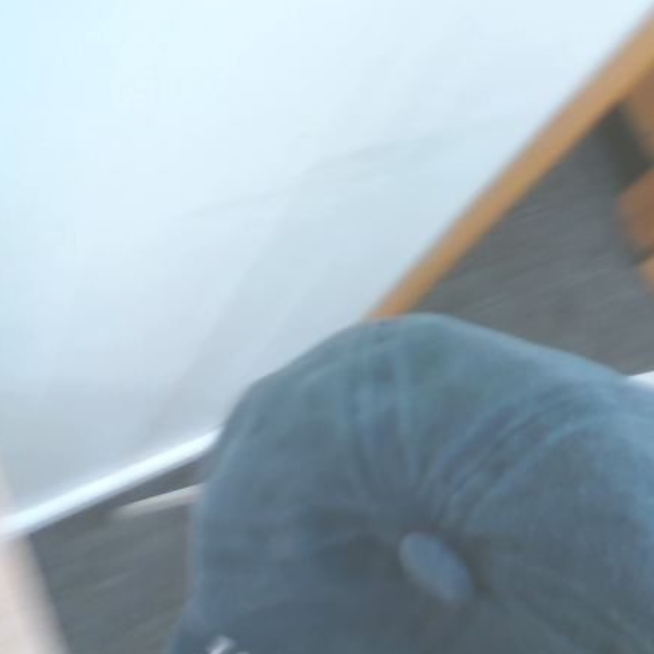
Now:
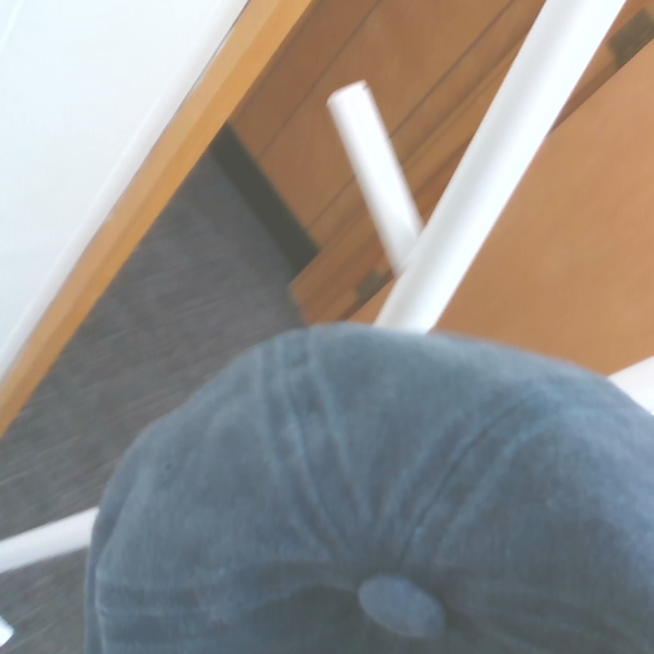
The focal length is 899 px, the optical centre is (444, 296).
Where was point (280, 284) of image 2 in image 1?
[608, 197]
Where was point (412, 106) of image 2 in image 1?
out of view
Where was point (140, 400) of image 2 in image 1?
[482, 302]
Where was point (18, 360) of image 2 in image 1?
[452, 238]
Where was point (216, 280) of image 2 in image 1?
[548, 189]
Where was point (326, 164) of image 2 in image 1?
out of view
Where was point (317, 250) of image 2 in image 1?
out of view
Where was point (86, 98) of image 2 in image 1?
out of view
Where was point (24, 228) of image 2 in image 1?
[525, 88]
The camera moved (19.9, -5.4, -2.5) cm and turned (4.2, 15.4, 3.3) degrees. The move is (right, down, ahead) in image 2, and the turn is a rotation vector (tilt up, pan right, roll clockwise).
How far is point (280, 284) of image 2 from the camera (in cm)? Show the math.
In image 1: (608, 197)
Lens distortion: small
With the camera's turn undone = (608, 197) rotated by (-4.2, -15.4, -3.3) degrees = (360, 262)
Parallax in x = 360 - 280 = 80 px
Pixels from centre = 360 - 444 = -84 px
Depth = (focal length * move right - pixels from centre * move ahead) / parallax = (899 * 19.9 - (-84) * (-2.5)) / 80 = (17890.1 - 210) / 80 = 17680.1 / 80 = 221.0 cm
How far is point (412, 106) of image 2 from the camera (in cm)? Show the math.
In image 1: out of view, so can't triangulate
Depth ≈ 184.1 cm
